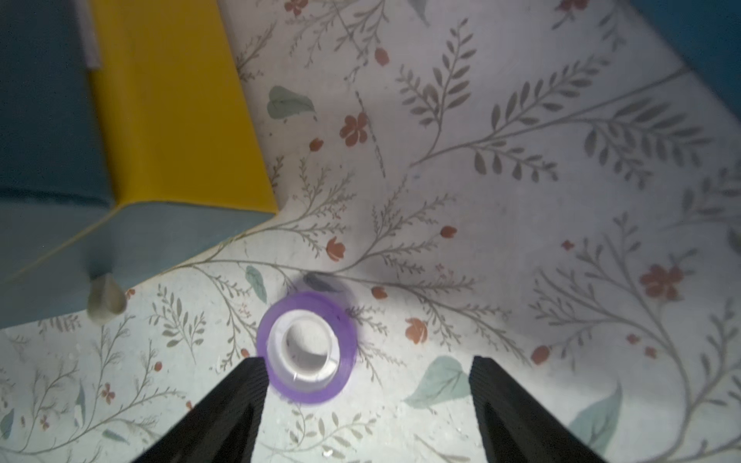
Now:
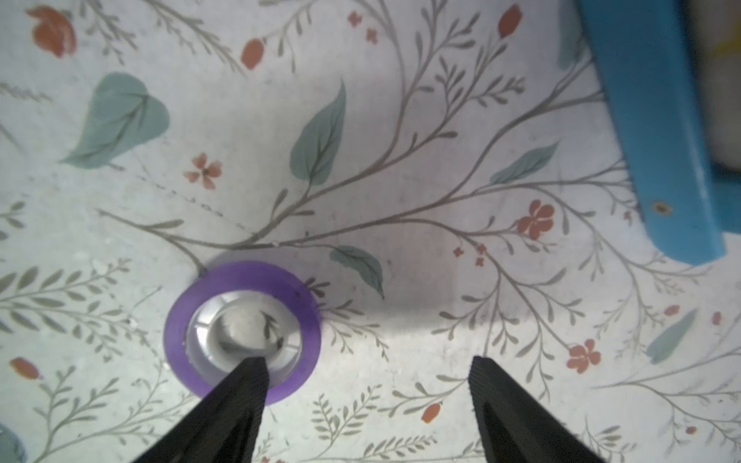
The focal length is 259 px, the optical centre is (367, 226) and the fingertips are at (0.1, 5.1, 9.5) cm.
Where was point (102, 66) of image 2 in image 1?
[438, 351]
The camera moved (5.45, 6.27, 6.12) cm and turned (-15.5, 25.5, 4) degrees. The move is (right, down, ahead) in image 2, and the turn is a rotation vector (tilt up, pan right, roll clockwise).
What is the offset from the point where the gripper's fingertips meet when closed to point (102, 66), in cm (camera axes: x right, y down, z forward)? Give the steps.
In image 1: (438, 351)
Lens distortion: small
With the camera's turn undone = (438, 351) rotated by (15.5, -25.5, -4) degrees = (324, 269)
Parallax in x = 324 - 102 = 222 px
Pixels from centre = 324 - 367 = -43 px
Depth = (focal length × move right - pixels from centre × move ahead) / parallax = (259 × 5.45 - (-43) × 6.12) / 222 = (1411.55 - (-263.16)) / 222 = 1674.71 / 222 = 7.5 cm
Right of the camera ≈ -7.7 cm
Down from the camera ≈ -4.4 cm
Offset = (right, down, depth) - fingertips = (-7.7, -4.4, 7.5) - (0.1, 5.1, 9.5) = (-7.8, -9.5, -2.0) cm
If I closed now, would that point be between the fingertips? no
